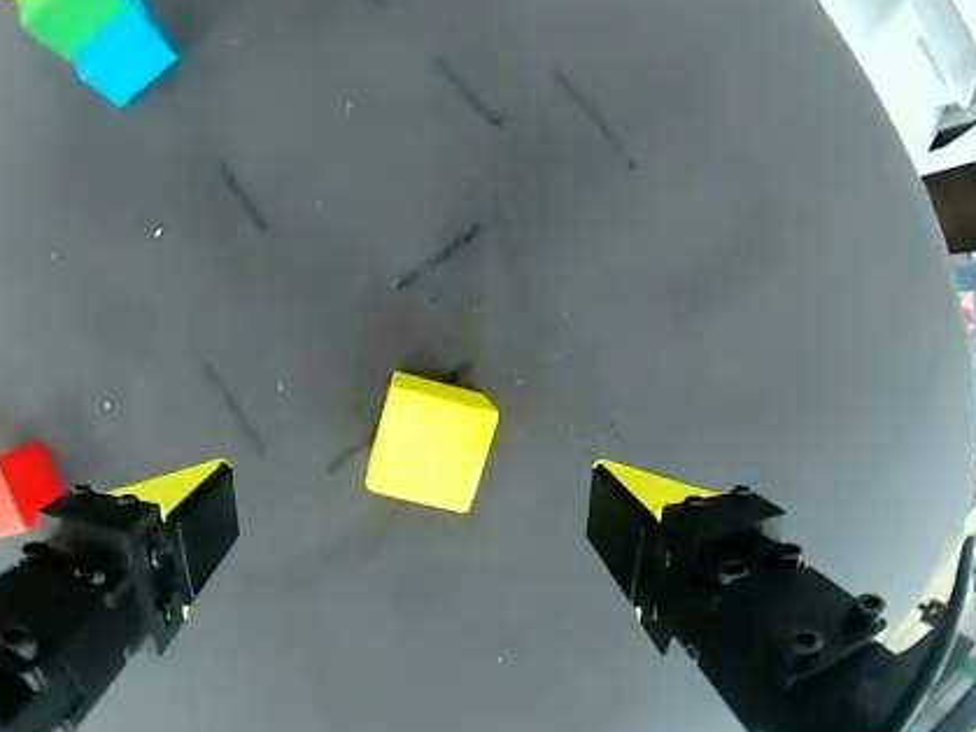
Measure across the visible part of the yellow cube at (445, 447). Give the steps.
True size ≈ 3.0 cm
Edge pixels: (379, 429), (484, 459)
Size in the image = √((484 - 379)² + (459 - 429)²) = 109 px
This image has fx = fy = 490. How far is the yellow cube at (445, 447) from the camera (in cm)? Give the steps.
Distance = focal length · true size / size in the image = 490 · 3.0 / 109 = 13.5 cm
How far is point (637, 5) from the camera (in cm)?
16.4
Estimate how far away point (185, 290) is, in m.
0.157
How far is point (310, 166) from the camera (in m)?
0.160
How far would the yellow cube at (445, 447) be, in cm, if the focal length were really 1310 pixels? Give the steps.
Distance = focal length · true size / size in the image = 1310 · 3.0 / 109 = 36.1 cm
